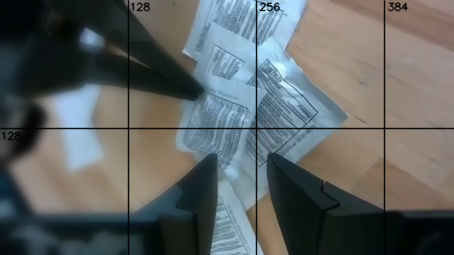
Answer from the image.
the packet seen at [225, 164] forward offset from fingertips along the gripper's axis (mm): 17
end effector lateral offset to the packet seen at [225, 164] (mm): 11 left
